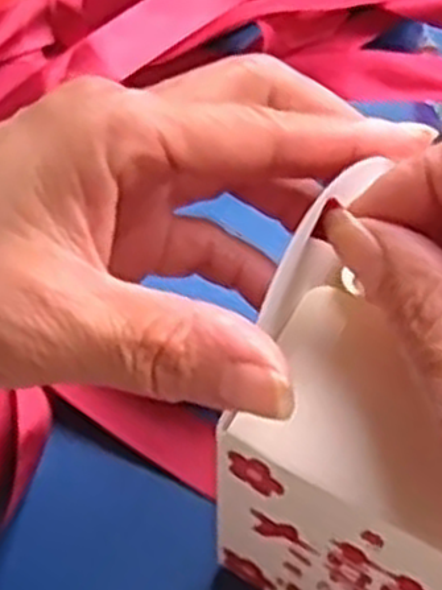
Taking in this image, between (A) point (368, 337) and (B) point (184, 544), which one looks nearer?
(A) point (368, 337)

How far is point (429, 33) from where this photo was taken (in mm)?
401

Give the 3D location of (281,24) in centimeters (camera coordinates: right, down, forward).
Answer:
(2.5, -11.0, 40.1)

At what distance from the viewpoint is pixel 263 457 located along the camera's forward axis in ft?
0.746

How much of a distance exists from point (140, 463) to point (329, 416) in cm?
10.6

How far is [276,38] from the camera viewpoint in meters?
0.388

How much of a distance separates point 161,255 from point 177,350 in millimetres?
67

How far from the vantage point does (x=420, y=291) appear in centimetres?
20.1

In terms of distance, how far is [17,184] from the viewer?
0.210 meters

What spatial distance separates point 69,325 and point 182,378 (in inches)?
0.97

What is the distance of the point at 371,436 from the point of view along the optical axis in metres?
0.222

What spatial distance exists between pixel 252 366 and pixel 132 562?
0.125 meters

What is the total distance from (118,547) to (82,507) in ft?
0.052

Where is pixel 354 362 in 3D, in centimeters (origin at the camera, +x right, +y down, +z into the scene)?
(3.0, 1.5, 22.9)

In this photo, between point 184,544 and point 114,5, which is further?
point 114,5

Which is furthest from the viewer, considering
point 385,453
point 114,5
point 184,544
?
point 114,5

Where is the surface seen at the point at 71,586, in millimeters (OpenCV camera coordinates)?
(-41, 79, 299)

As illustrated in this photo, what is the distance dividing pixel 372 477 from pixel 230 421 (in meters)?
0.033

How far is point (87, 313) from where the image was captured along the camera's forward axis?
0.206 m

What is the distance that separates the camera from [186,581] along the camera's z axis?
299 mm

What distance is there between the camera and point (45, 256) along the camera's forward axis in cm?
20.8

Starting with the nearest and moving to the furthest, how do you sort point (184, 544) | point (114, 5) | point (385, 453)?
point (385, 453), point (184, 544), point (114, 5)
